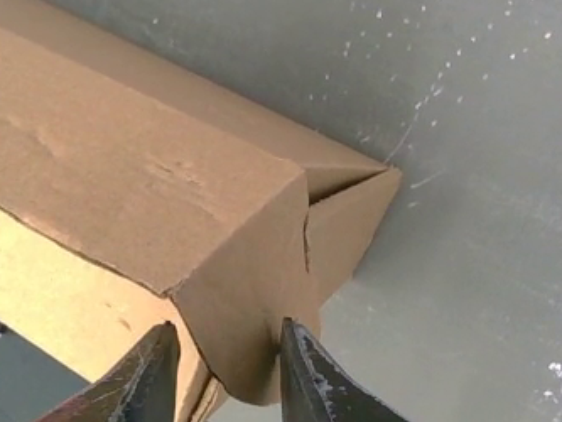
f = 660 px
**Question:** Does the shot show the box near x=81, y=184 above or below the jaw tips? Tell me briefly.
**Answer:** In the shot, the box near x=81, y=184 is above the jaw tips.

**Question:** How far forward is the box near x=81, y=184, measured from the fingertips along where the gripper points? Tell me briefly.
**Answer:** Approximately 3 cm.

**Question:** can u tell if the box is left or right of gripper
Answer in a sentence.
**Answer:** The answer is left.

